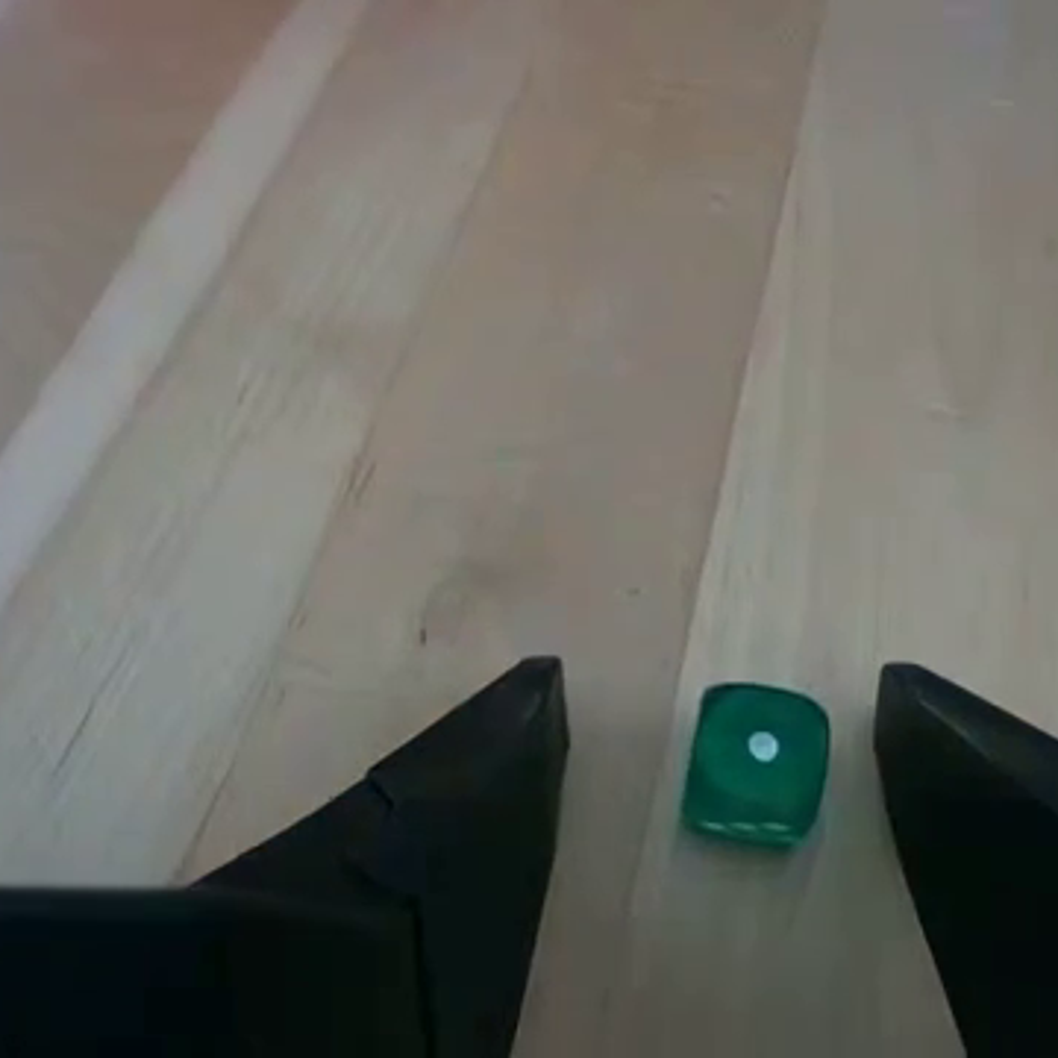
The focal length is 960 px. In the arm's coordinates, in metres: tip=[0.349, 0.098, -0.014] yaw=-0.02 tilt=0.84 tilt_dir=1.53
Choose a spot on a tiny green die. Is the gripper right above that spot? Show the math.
Tiny green die: pixel (753, 768)
Where the gripper would land: (711, 702)
Offset right in the image ≈ 0.003 m
Offset up in the image ≈ -0.009 m
Image right, in the arm's axes = (cos(yaw), sin(yaw)) = (cos(-0.02), sin(-0.02)) = (1.000, -0.020)
Image up, in the arm's axes = (-sin(yaw), cos(yaw)) = (0.020, 1.000)
Move = offset right · image right + offset up · image up = 0.003 · (1.000, -0.020) + (-0.009) · (0.020, 1.000) = (0.003, -0.009) m
Target = tip + move = (0.349, 0.098) + (0.003, -0.009) = (0.352, 0.089) m
Length of the move = √(0.003² + (-0.009)²) = 0.009 m
Lined up (within 0.02 m)? 0.009 < 0.02, so yes
